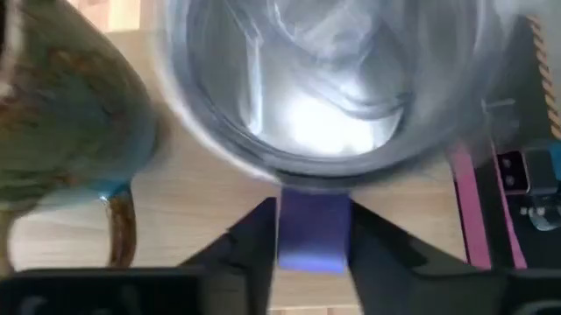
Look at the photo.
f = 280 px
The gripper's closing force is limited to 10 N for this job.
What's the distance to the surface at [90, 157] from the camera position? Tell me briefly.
Somewhere near 0.119 m.
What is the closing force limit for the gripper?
The closing force limit is 10 N.
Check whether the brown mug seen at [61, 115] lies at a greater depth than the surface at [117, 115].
No
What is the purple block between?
The purple block is between the dark jaws of the gripper.
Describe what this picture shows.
A gripper's dark jaws are around a purple block beside a shiny grey bowl-like container, with a glazed mug on the left and dark and pink items on the right, all over a light wooden surface.
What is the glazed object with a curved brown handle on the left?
It is a mug.
